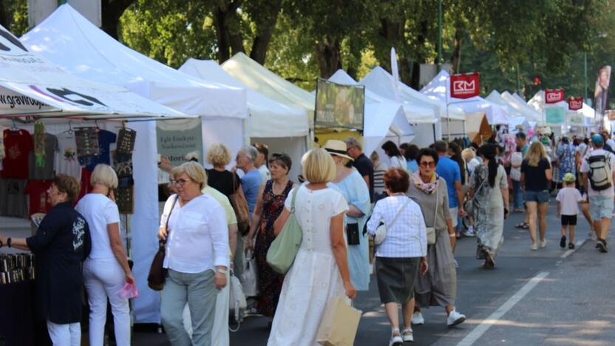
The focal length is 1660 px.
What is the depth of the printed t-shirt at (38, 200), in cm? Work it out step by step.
Edges: (30, 179), (30, 216)
Real size: about 34.6 cm
Size in pixels = 216 - 179 = 37 px
Depth = focal length * real size / size in pixels = 1660 * 34.6 / 37 = 1552.3 cm
